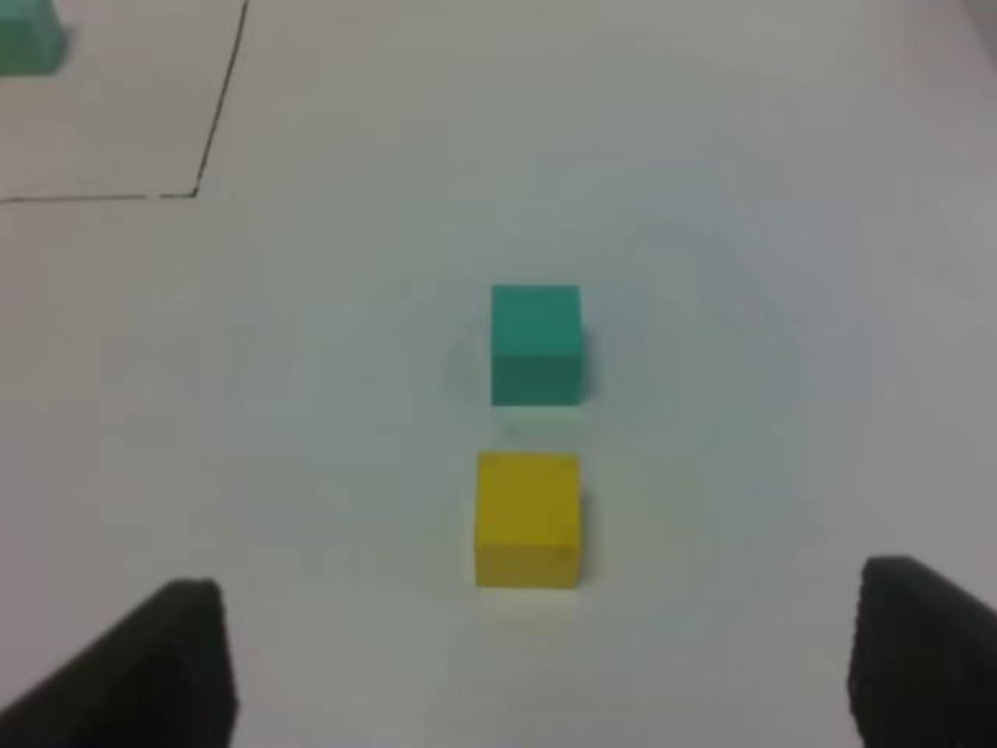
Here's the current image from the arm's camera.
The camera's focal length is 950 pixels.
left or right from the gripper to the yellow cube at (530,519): Right
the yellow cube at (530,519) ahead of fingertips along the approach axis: 21.1cm
